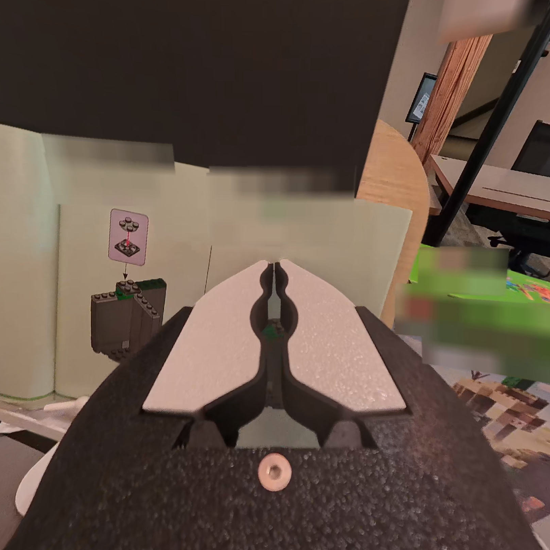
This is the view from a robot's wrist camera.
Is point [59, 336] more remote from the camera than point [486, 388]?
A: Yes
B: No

B: No

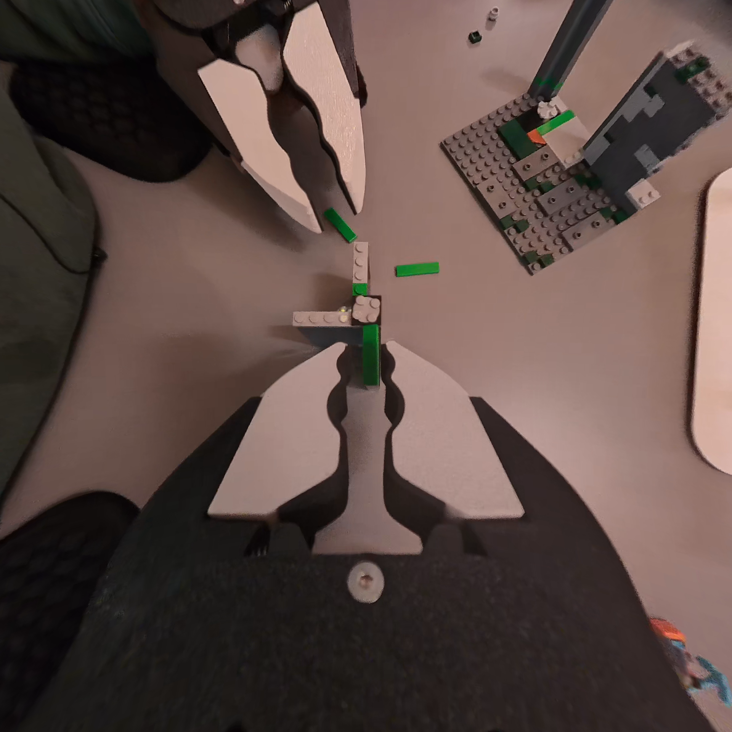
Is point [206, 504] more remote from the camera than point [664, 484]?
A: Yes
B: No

B: No

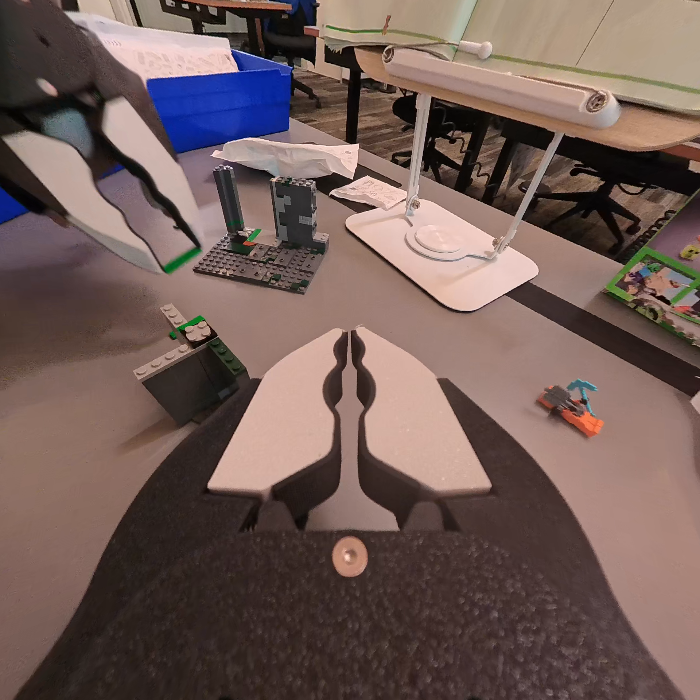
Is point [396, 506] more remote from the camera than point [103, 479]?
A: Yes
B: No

B: No

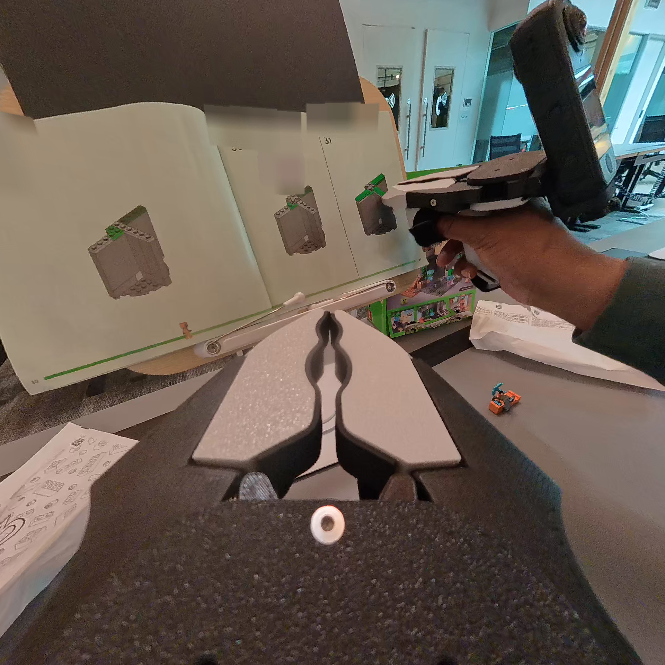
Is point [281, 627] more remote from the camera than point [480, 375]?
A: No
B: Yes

A: No

